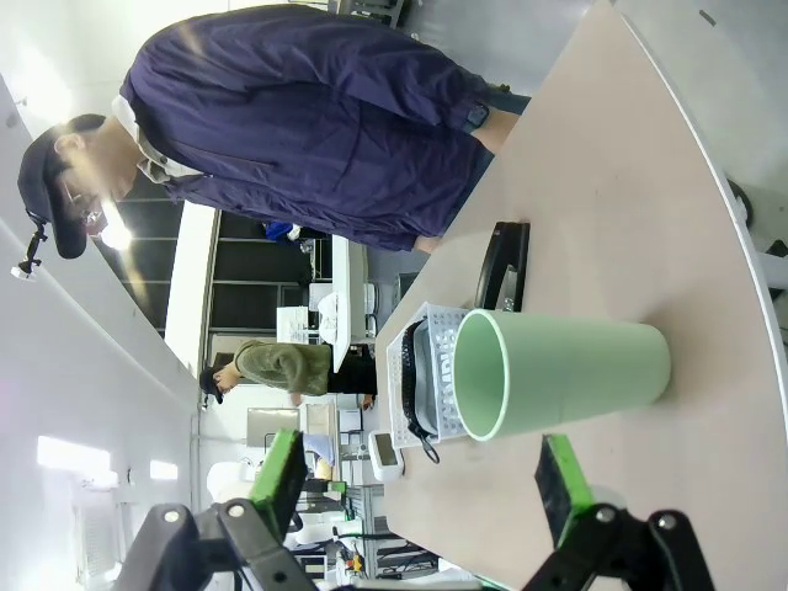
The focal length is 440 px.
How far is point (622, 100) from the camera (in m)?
0.342
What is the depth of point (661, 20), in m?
1.038
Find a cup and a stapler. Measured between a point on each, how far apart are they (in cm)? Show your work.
Cup: pixel (562, 374), depth ≈ 25.7 cm
Stapler: pixel (502, 267), depth ≈ 51.8 cm
Difference in the image plane ≈ 9.1 cm
Depth difference = 51.8 − 25.7 = 26.1 cm
Distance = √(difference in the image plane² + depth difference²) = √(9.1² + 26.1²) = 27.6 cm
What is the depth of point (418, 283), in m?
0.973
